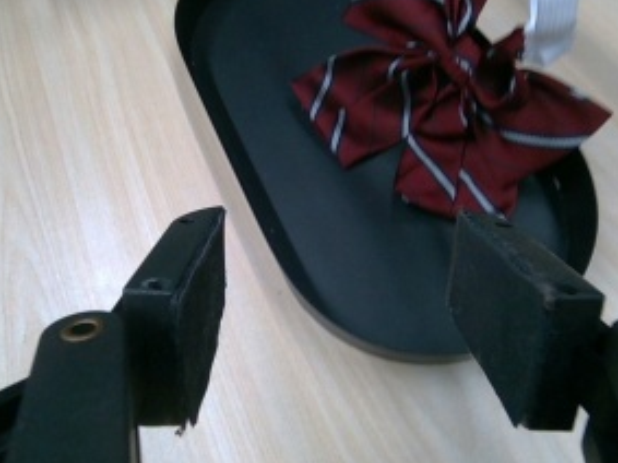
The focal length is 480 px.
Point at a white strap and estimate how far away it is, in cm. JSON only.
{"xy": [544, 38], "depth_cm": 14.5}
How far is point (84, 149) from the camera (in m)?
0.291
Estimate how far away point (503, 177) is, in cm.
23.9
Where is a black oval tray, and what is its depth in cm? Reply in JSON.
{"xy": [361, 247], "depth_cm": 24.5}
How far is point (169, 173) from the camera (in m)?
0.278
